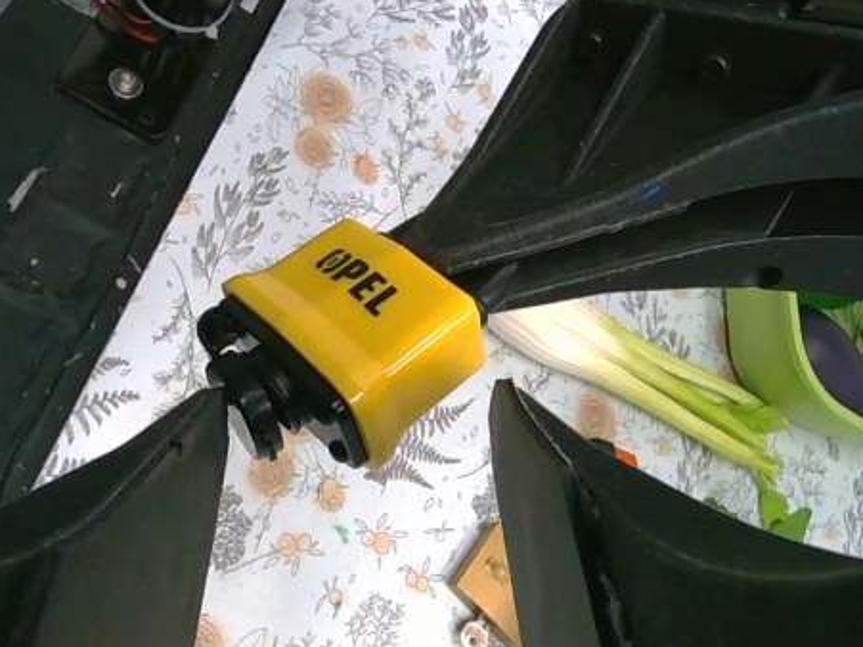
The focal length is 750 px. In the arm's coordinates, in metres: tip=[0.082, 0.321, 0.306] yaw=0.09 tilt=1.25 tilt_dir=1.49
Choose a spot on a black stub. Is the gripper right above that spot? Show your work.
Black stub: at (257, 391)
Where the gripper would land: (359, 403)
Gap right in the image ≈ -0.020 m
Gap up in the image ≈ 0.001 m
Image right, in the arm's axes = (cos(yaw), sin(yaw)) = (cos(0.09), sin(0.09)) = (0.996, 0.090)
Image up, in the arm's axes = (-sin(yaw), cos(yaw)) = (-0.090, 0.996)
Move = gap right × image right + gap up × image up = -0.020 × (0.996, 0.090) + 0.001 × (-0.090, 0.996) = (-0.020, -0.001) m
Target = tip + move = (0.082, 0.321) + (-0.020, -0.001) = (0.062, 0.320) m
Length of the move = √((-0.020)² + (-0.001)²) = 0.02002 m
Lined up (within 0.02 m)? 0.02002 ≥ 0.02, so no
